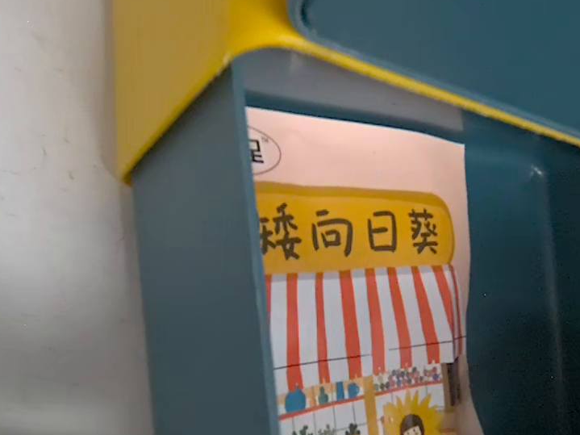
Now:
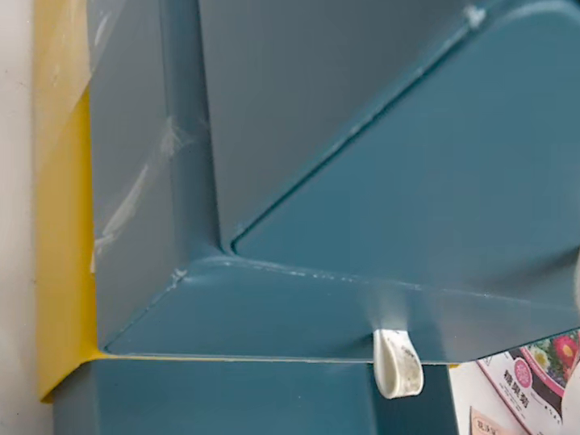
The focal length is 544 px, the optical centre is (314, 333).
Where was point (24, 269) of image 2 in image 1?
out of view
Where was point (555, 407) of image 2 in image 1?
out of view
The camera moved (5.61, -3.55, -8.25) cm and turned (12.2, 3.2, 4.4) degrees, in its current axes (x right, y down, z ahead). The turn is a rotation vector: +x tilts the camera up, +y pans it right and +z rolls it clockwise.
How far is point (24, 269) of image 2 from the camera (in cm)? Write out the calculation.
Same point in image 1: out of view, so can't triangulate
Estimated depth ≈ 23.4 cm
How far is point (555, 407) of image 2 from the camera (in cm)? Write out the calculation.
Same point in image 1: out of view, so can't triangulate
Estimated depth ≈ 47.7 cm
